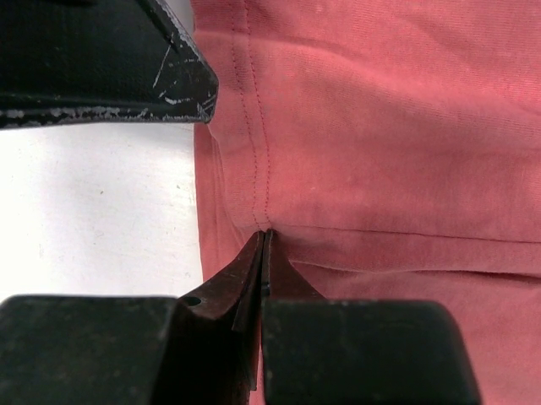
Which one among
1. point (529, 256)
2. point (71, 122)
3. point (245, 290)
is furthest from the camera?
point (529, 256)

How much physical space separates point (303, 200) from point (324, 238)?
0.70 inches

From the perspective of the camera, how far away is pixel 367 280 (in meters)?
0.144

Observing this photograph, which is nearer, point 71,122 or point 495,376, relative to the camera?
point 71,122

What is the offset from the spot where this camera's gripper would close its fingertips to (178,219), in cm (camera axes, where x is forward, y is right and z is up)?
(1.2, -4.2, 0.9)

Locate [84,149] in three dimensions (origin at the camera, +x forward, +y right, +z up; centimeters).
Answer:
(16.1, -9.4, 2.5)

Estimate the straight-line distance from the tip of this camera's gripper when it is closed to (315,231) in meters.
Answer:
0.025

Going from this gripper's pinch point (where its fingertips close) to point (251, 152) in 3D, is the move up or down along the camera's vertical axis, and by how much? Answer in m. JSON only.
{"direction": "up", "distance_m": 0.039}

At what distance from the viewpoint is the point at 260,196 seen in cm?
14.0

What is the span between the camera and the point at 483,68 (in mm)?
117

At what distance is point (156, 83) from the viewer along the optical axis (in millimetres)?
74

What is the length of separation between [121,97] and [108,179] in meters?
0.106

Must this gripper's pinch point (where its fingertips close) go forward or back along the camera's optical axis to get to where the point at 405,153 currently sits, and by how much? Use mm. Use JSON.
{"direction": "back", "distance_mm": 21}

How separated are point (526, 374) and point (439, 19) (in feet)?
0.471

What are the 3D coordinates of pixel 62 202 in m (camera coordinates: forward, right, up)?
(0.172, -0.112, -0.001)

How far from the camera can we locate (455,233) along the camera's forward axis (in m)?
0.126

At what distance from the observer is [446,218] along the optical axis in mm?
126

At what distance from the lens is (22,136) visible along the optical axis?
0.545 ft

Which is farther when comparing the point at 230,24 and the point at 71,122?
the point at 230,24

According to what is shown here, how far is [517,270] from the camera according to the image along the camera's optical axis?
0.412ft

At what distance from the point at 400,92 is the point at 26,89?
0.110m

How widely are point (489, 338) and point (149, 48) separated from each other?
0.160 metres

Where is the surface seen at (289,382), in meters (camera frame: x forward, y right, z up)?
(0.029, 0.001, -0.016)

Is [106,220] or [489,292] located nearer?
[489,292]

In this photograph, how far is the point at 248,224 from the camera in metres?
0.144

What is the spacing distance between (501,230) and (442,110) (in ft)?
0.164

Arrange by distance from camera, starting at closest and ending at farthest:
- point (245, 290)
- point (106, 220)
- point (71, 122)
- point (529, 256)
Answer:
point (71, 122)
point (245, 290)
point (529, 256)
point (106, 220)
